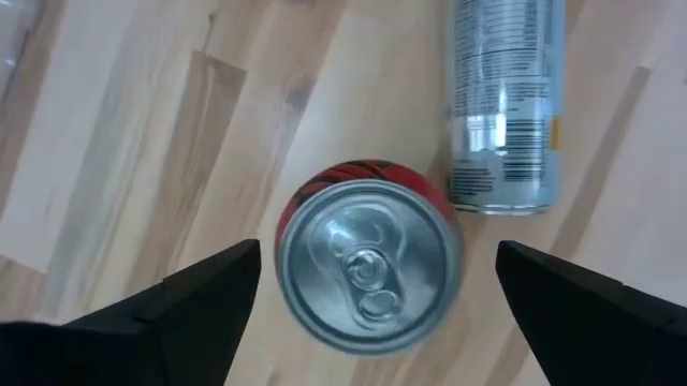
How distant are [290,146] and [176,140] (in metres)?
0.078

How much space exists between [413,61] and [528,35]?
73mm

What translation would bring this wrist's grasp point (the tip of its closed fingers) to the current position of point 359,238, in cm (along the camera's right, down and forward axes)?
(-0.6, -0.7, -0.6)

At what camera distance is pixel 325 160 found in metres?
0.227

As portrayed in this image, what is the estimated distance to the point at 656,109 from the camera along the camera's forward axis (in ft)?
0.684

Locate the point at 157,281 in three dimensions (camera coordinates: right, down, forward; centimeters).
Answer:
(-13.4, 6.0, 24.4)

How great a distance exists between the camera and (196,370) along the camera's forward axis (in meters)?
0.071

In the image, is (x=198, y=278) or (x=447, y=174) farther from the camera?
(x=447, y=174)

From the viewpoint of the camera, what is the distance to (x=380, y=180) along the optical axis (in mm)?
104

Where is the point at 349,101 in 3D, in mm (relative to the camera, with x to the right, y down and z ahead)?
(2, -61, 222)

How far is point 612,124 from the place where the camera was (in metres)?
0.211

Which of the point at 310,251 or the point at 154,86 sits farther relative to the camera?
the point at 154,86

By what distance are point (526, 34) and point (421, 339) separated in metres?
0.142

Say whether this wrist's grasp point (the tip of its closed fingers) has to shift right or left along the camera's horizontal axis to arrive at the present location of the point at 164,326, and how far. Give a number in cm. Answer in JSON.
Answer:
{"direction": "left", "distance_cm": 4.2}

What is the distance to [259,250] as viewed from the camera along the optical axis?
10.8 cm

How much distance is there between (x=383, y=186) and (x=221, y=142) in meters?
0.164

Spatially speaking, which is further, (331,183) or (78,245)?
(78,245)

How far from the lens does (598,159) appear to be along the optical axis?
214 mm

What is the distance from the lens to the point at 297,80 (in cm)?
22.4

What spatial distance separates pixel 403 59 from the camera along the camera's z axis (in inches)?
8.56

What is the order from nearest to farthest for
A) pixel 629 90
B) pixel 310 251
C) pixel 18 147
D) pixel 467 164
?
pixel 310 251 → pixel 467 164 → pixel 629 90 → pixel 18 147

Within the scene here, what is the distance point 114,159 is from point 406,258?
0.228 m

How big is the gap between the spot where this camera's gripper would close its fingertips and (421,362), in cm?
16.2

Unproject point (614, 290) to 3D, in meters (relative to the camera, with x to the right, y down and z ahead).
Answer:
(0.056, 0.020, 0.072)

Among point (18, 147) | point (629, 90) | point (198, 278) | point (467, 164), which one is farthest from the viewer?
point (18, 147)

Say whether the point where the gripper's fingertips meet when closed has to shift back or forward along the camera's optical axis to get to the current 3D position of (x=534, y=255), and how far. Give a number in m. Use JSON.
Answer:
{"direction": "back", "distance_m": 0.018}

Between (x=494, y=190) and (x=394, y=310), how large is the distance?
0.303 feet
